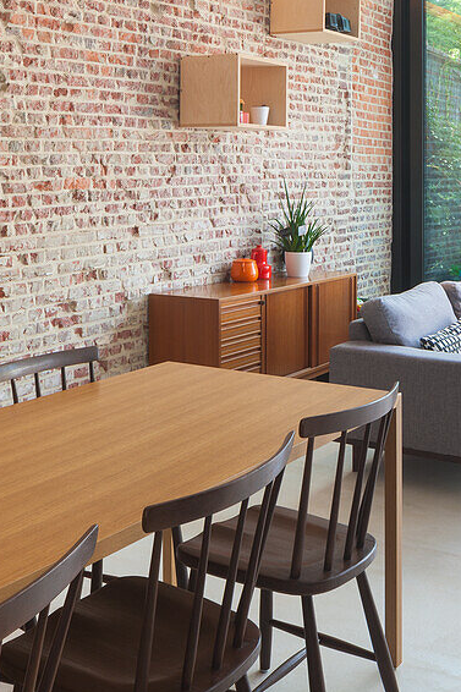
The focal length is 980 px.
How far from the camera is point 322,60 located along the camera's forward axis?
7.21 m

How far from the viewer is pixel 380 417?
2497 millimetres

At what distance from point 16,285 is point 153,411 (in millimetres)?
2076

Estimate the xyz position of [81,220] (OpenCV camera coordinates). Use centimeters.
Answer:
(-77, -65, 506)

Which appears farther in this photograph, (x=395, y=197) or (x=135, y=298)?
(x=395, y=197)

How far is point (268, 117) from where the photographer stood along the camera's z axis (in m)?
6.33

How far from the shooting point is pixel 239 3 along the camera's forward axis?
6209mm

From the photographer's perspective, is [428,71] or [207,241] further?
[428,71]

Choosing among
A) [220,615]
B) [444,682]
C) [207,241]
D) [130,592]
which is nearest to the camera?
[220,615]

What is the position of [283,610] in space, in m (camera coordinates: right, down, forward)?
(0.19, 0.93, 3.46)

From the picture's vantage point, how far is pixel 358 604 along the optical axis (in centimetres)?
346

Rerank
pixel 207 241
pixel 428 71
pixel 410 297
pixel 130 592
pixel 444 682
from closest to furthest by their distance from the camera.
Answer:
1. pixel 130 592
2. pixel 444 682
3. pixel 410 297
4. pixel 207 241
5. pixel 428 71

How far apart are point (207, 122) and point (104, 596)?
3730 mm

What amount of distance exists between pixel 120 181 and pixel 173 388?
2.43m

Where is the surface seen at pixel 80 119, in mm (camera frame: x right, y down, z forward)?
(-772, -1166, 5018)

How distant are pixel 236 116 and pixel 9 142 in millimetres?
1440

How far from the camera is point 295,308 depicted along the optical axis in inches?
241

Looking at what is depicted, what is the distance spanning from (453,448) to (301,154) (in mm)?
3092

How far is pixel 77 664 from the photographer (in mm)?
1986

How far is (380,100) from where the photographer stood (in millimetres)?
8113

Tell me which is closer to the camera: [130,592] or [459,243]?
[130,592]

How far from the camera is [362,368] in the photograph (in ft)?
15.8

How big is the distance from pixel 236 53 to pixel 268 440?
371 cm
